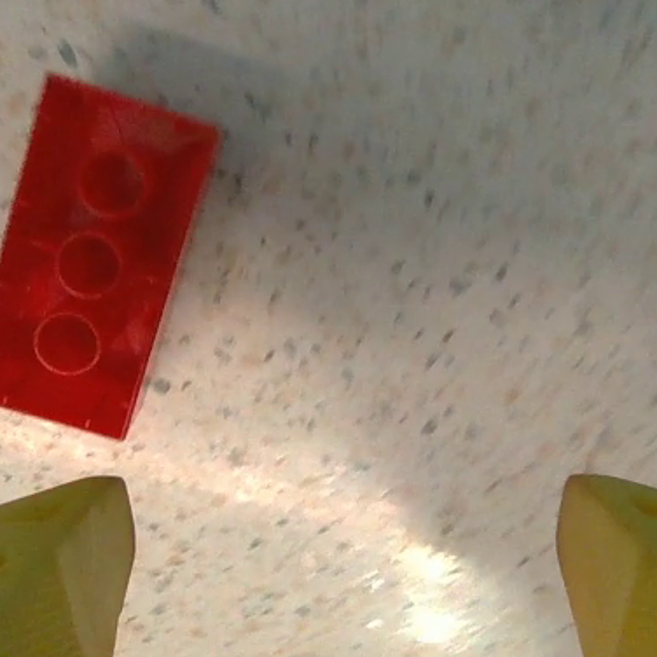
The hand-frame displacement from the fingertips to the red lego seen at (91, 259) is 4.7 cm left, 1.6 cm up and 4.6 cm forward.
